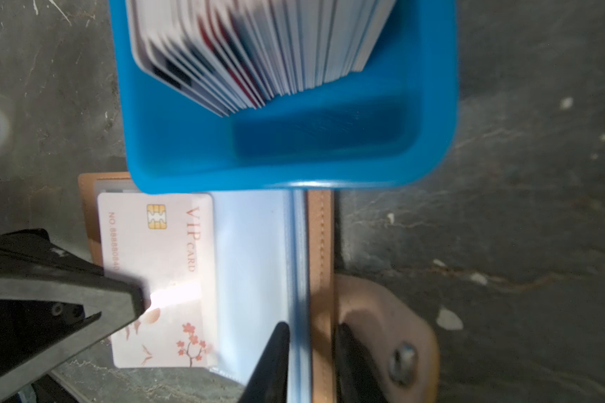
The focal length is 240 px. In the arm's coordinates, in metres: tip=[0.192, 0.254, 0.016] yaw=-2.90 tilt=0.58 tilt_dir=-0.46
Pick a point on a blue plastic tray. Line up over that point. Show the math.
Blue plastic tray: at (365, 131)
Going straight down, the gripper lands at: (317, 332)
Error right in the picture ~ 0.017 m
Error up in the picture ~ 0.073 m
Picture right, in the arm's axes = (cos(yaw), sin(yaw)) = (cos(-2.90), sin(-2.90)) = (-0.971, -0.239)
Picture up, in the arm's axes = (-sin(yaw), cos(yaw)) = (0.239, -0.971)
Move = error right * picture right + error up * picture up = 0.017 * (-0.971, -0.239) + 0.073 * (0.239, -0.971) = (0.001, -0.075) m
Goal = tip + move = (0.192, 0.254) + (0.001, -0.075) = (0.193, 0.179) m
Length of the move = sqrt(0.001**2 + (-0.075)**2) = 0.075 m
Lined up before the move (within 0.02 m)? 0.075 >= 0.02, so no
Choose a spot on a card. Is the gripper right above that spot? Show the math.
Card: at (156, 229)
Going straight down, the gripper lands at: (317, 332)
Error right in the picture ~ -0.087 m
Error up in the picture ~ 0.032 m
Picture right, in the arm's axes = (cos(yaw), sin(yaw)) = (cos(-2.90), sin(-2.90)) = (-0.971, -0.239)
Picture up, in the arm's axes = (-sin(yaw), cos(yaw)) = (0.239, -0.971)
Move = error right * picture right + error up * picture up = -0.087 * (-0.971, -0.239) + 0.032 * (0.239, -0.971) = (0.092, -0.010) m
Goal = tip + move = (0.192, 0.254) + (0.092, -0.010) = (0.284, 0.244) m
Length of the move = sqrt(0.092**2 + (-0.010)**2) = 0.093 m
Lined up (within 0.02 m)? 0.093 >= 0.02, so no
